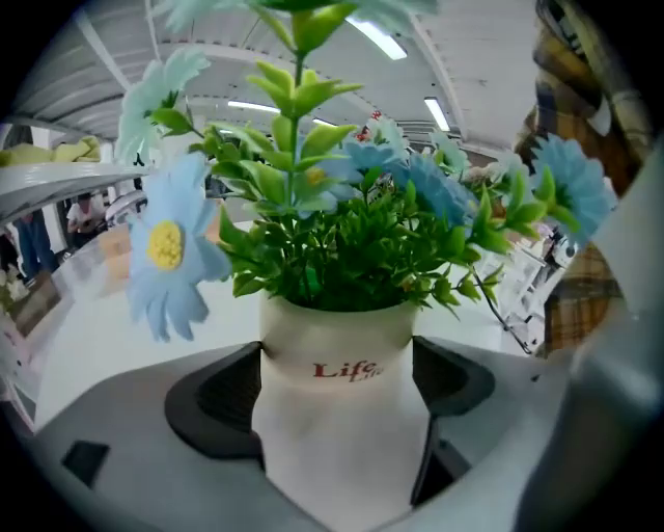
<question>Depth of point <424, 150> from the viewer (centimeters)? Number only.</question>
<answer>316</answer>
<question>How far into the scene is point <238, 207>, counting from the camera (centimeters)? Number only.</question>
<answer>92</answer>
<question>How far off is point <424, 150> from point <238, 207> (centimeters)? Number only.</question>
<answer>450</answer>
